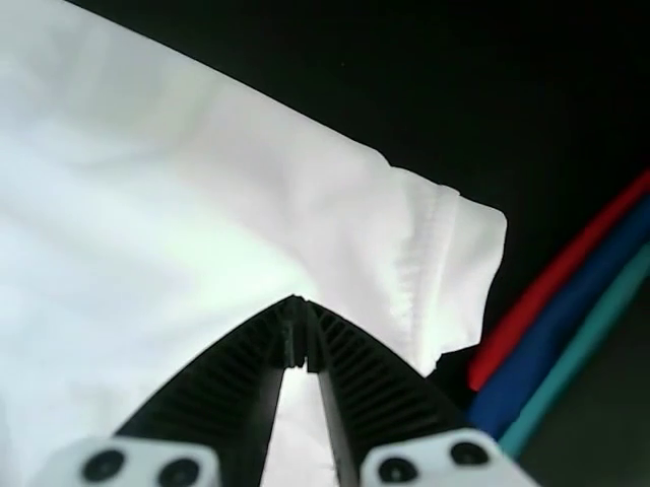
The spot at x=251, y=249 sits 193 millimeters from the camera.
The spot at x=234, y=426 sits 84 millimeters from the camera.
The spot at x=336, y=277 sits 197 millimeters from the camera.
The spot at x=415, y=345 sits 201 millimeters from the camera.
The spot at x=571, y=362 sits 172 millimeters from the camera.
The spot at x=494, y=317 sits 208 millimeters from the camera.
